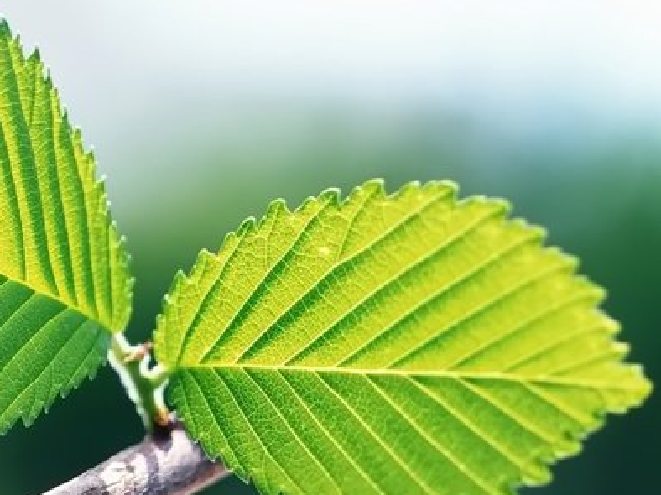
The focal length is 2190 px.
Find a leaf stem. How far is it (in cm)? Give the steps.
Location: (141, 381)
Edges: (119, 333), (165, 430)
Apparent span = √((165 - 119)² + (430 - 333)²) = 107 px
True span ≈ 1.3 cm
Depth = focal length · true span / apparent span = 2190 · 1.3 / 107 = 26.6 cm
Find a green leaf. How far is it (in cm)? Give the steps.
Location: (393, 356)
Edges: (158, 346), (641, 373)
Apparent span = √((641 - 158)² + (373 - 346)²) = 484 px
True span ≈ 5.7 cm
Depth = focal length · true span / apparent span = 2190 · 5.7 / 484 = 25.8 cm
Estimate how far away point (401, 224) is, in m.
0.258
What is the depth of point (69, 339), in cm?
27.4
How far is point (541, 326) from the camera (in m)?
0.245
